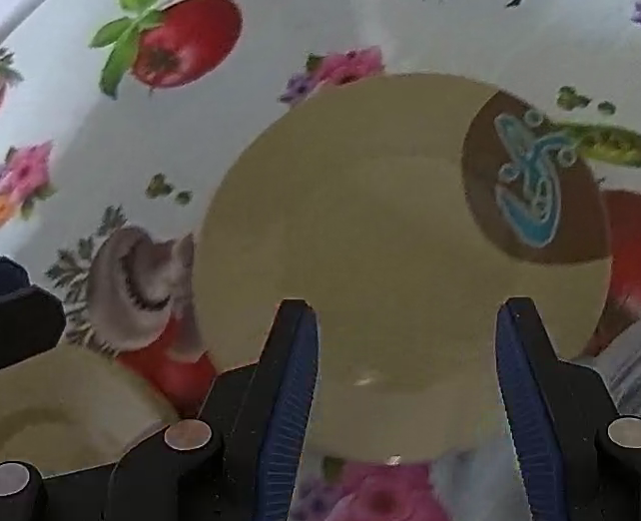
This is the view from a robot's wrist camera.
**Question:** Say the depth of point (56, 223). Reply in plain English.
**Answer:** Measured from the camera, point (56, 223) is 28.2cm away.

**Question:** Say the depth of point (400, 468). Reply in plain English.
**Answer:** Measured from the camera, point (400, 468) is 19.7cm away.

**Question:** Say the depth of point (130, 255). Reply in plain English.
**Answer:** Measured from the camera, point (130, 255) is 26.1cm away.

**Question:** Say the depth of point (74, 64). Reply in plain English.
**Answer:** Measured from the camera, point (74, 64) is 33.0cm away.

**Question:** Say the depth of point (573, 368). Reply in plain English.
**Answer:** Measured from the camera, point (573, 368) is 9.7cm away.

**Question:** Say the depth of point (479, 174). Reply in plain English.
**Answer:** Measured from the camera, point (479, 174) is 21.8cm away.

